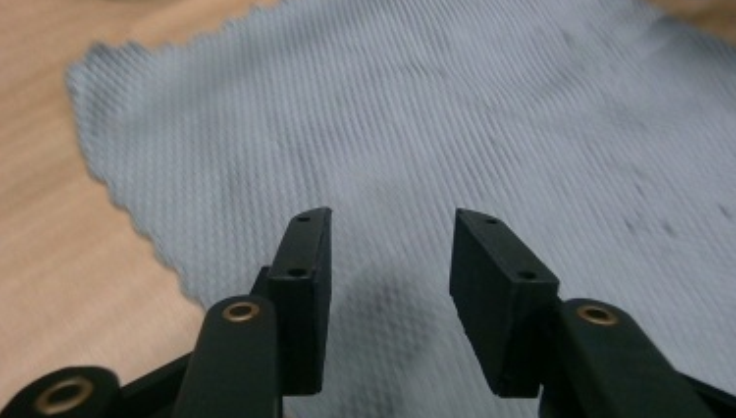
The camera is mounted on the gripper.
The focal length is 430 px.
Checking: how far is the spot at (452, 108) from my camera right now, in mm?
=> I'd estimate 166 mm.
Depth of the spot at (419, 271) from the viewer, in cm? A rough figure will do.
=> Close to 13 cm.
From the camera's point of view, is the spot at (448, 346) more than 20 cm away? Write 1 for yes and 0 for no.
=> 0
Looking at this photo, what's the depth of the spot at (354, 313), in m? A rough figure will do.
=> Estimated at 0.12 m.
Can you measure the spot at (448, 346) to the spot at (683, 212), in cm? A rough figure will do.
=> Straight line: 10 cm.
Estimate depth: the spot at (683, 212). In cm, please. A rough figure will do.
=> The camera is 15 cm from the spot at (683, 212).
